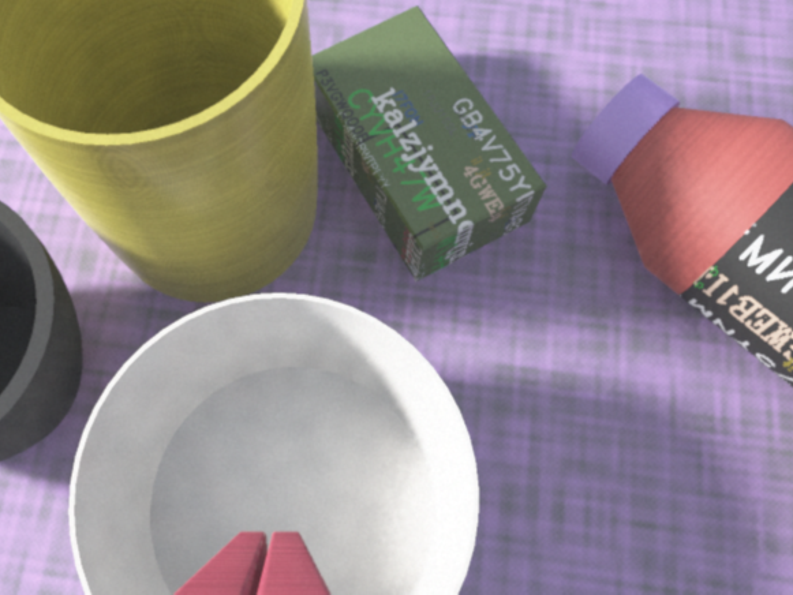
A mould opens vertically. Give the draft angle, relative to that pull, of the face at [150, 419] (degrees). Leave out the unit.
6
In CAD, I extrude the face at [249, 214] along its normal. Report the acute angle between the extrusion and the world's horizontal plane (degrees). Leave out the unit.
1
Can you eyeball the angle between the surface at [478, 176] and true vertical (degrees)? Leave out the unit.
90
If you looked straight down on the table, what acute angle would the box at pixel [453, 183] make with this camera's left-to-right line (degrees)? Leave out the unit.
60
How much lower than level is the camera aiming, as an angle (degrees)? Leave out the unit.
71
